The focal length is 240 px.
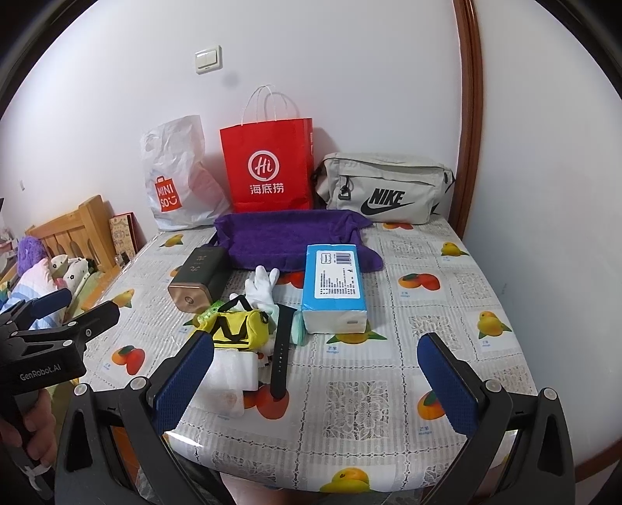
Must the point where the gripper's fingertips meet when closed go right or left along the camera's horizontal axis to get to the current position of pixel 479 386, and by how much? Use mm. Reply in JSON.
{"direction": "right", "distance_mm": 56}

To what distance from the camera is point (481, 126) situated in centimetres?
51.2

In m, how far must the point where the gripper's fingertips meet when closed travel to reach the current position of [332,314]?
0.20

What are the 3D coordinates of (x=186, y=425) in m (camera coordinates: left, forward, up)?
(0.165, 0.221, -0.206)

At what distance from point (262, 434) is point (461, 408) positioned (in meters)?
0.25

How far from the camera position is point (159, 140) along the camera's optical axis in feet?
1.52

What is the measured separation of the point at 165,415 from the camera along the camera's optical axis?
58mm

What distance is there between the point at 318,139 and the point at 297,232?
0.31 meters

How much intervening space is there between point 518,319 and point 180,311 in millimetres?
773

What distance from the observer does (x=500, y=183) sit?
0.49m

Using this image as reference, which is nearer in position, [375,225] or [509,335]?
[509,335]

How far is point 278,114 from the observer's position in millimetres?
606

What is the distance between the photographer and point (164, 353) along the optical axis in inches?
12.29

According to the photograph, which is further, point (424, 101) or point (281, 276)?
point (424, 101)

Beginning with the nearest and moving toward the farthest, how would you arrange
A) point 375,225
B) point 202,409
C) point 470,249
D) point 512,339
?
point 202,409, point 512,339, point 375,225, point 470,249

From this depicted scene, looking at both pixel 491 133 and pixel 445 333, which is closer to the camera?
pixel 445 333

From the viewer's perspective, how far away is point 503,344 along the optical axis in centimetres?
29.0

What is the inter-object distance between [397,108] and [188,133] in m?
0.59

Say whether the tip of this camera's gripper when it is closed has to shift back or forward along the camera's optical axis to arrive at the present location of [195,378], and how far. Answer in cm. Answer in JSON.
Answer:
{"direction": "back", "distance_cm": 4.5}

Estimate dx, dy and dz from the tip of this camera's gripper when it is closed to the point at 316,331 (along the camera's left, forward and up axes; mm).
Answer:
(0, 216, -63)

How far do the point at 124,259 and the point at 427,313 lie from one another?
1.01 metres

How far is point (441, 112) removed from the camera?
56.0cm

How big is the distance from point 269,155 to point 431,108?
51.3 cm

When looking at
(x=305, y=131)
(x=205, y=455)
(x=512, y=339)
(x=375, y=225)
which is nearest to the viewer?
(x=205, y=455)

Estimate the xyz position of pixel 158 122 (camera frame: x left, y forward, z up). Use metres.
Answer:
(0.553, 0.593, 0.498)

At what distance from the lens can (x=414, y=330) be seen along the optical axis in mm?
341

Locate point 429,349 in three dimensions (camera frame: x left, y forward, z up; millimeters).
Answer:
(-51, 94, -38)
